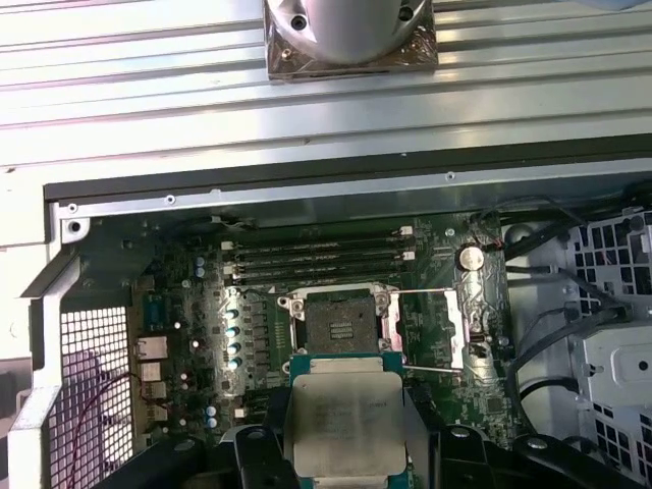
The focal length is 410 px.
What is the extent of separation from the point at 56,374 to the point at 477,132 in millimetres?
368

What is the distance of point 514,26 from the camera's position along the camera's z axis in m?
0.382

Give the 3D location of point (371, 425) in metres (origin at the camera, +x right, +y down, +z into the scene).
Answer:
(0.018, 0.067, 0.152)

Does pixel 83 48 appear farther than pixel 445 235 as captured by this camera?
Yes

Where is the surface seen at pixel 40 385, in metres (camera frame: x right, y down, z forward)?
(-0.147, 0.071, 0.208)

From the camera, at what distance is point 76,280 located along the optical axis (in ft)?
0.708

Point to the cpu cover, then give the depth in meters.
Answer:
(433, 328), 0.338 meters

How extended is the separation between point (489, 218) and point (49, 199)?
0.312 m

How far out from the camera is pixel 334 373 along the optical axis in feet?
0.513

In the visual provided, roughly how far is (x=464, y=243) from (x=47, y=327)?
29.9 cm

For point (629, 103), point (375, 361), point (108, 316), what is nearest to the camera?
point (375, 361)

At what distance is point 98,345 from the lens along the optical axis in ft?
0.881

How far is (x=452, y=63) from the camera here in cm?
37.9

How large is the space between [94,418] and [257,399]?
12.0 cm

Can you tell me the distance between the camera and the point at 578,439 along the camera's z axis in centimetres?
31.5

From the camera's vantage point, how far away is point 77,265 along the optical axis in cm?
21.5

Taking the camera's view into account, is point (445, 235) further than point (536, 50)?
No

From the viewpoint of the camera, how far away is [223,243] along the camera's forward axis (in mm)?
329

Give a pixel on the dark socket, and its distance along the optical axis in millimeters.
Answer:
(341,326), 336 millimeters
